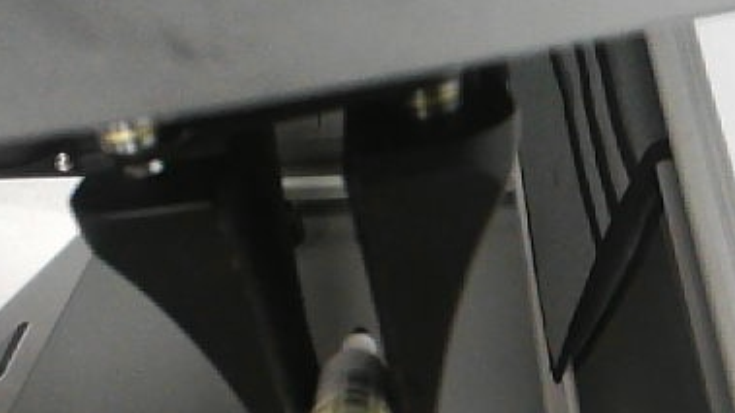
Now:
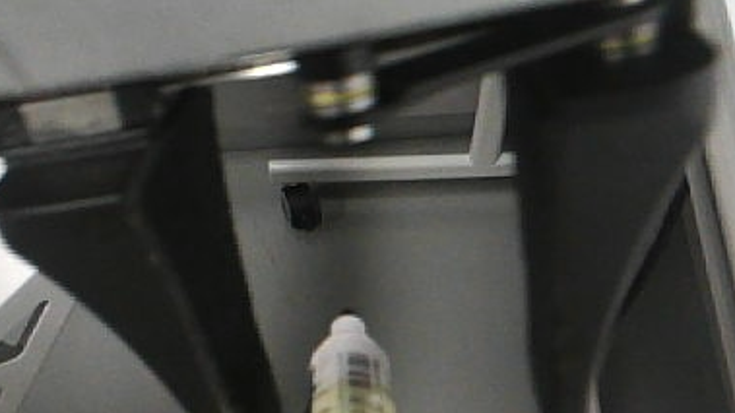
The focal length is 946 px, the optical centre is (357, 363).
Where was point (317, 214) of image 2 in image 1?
[300, 230]
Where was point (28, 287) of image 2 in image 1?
[9, 309]
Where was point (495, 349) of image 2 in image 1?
[479, 365]
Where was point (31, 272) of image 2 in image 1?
[12, 294]
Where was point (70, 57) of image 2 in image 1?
moved
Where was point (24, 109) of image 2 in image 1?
moved
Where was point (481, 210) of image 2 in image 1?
hidden
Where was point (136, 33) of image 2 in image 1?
moved
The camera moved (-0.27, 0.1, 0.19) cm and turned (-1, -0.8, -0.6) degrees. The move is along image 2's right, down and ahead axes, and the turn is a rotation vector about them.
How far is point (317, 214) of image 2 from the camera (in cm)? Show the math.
In image 1: (300, 230)
Lens distortion: small
Corrected for the turn = (300, 230) rotated by (1, 0.8, 0.6) degrees = (315, 213)
Shift in x = 315 - 317 = -2 px, too small to triangulate
Depth by eye ~ 130.8 cm
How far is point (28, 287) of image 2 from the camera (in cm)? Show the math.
In image 1: (9, 309)
Lens distortion: small
Corrected for the turn = (9, 309) rotated by (1, 0.8, 0.6) degrees = (24, 289)
Shift in x = 24 - 28 = -4 px, too small to triangulate
Depth by eye ~ 47.7 cm
